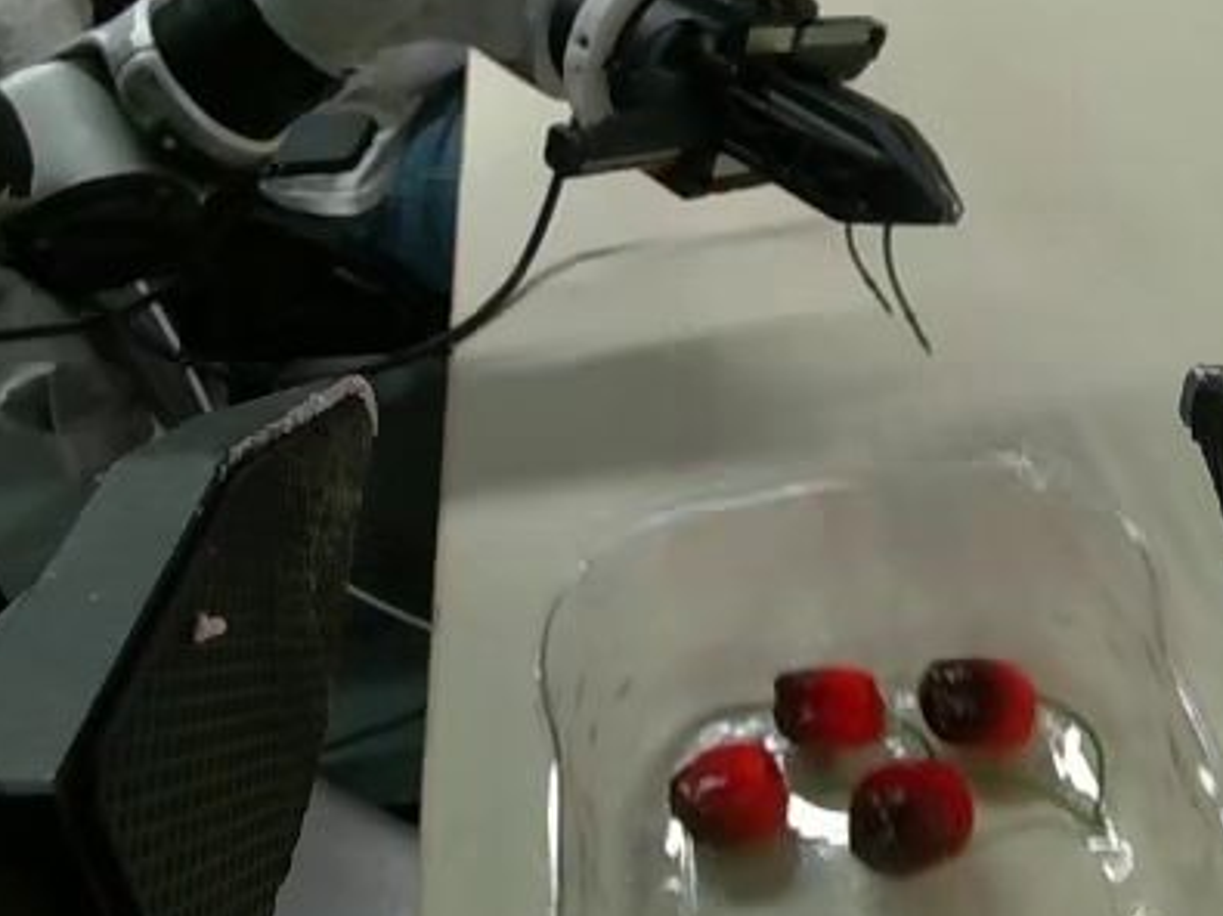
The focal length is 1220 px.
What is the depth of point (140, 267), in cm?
42.5
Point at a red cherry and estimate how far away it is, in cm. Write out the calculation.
Position in the image: (911, 809)
Edge pixels: (849, 818), (973, 818)
Size in pixels = 973 - 849 = 124 px
True size ≈ 3.1 cm
Depth = focal length · true size / size in pixels = 1220 · 3.1 / 124 = 30.5 cm
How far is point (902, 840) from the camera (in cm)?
30.1
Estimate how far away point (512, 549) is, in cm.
42.6
